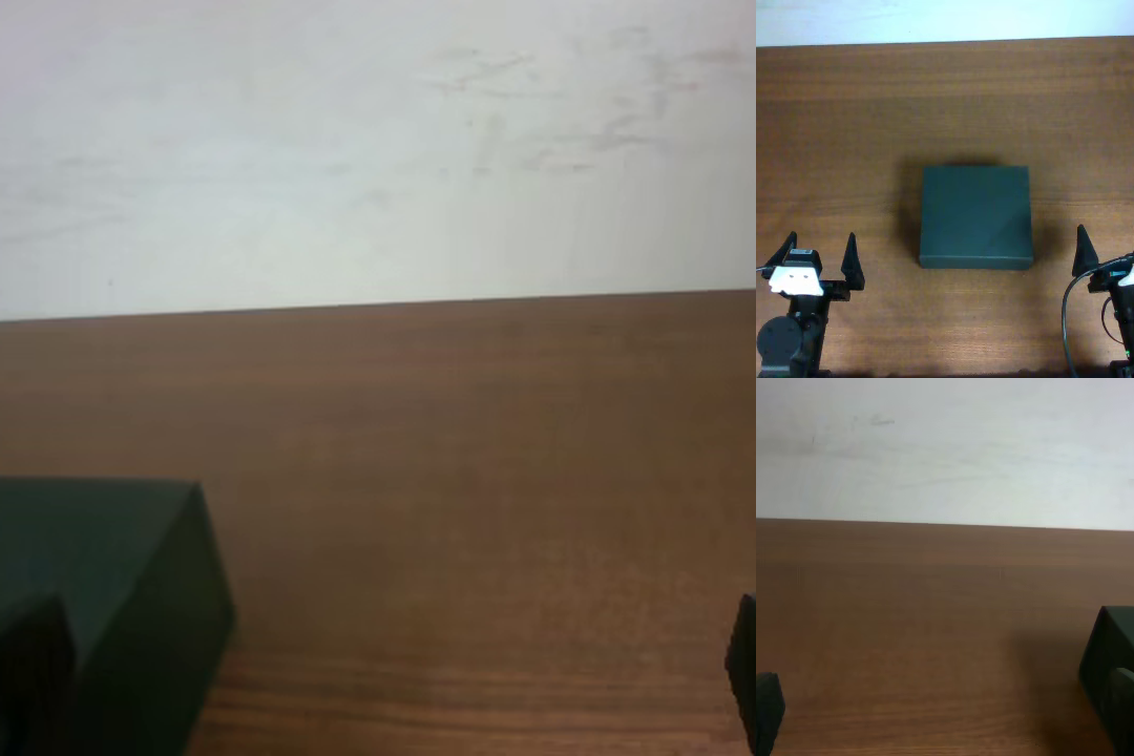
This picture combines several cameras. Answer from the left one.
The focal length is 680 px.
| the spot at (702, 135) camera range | 54.3 cm |
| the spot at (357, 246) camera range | 62.6 cm |
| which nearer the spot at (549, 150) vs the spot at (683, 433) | the spot at (683, 433) |
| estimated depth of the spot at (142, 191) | 62.2 cm |
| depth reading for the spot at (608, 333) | 55.7 cm |
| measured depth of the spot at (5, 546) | 26.7 cm |
